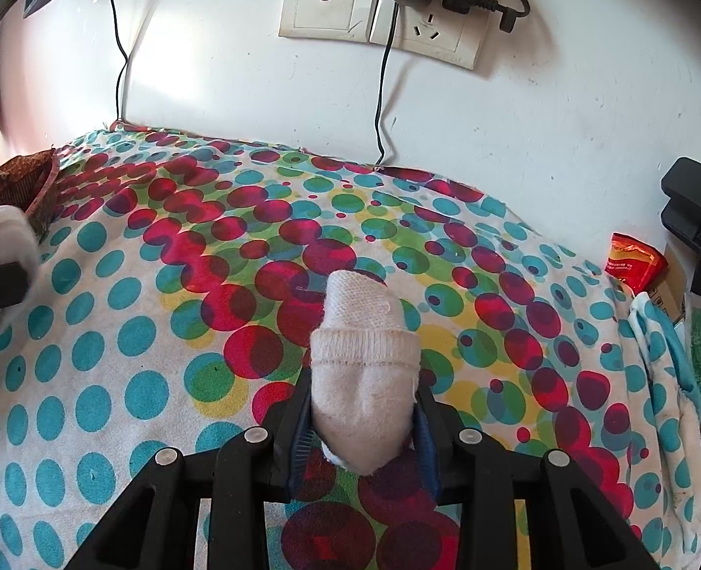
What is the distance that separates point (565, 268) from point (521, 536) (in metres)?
0.217

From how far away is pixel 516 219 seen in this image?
0.818 ft

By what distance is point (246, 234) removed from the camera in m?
0.187

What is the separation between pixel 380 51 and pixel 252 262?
0.646 feet

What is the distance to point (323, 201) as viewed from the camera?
221 millimetres

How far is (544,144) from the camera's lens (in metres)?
0.198

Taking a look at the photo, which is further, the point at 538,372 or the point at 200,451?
the point at 538,372

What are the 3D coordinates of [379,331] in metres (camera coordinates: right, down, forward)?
(0.010, 0.016, 0.103)

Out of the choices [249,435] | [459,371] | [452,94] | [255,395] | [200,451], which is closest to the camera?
[249,435]

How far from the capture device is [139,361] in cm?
11.9

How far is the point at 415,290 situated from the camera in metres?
0.174

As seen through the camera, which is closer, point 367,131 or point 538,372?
point 538,372

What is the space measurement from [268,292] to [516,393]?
5.63 inches

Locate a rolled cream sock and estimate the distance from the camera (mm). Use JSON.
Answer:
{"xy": [364, 361], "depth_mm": 98}

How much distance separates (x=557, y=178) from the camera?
0.695ft

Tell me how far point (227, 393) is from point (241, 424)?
16 millimetres

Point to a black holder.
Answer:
[698, 207]

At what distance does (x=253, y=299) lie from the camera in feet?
0.506

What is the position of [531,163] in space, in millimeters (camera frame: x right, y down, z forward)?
(155, -107, 214)
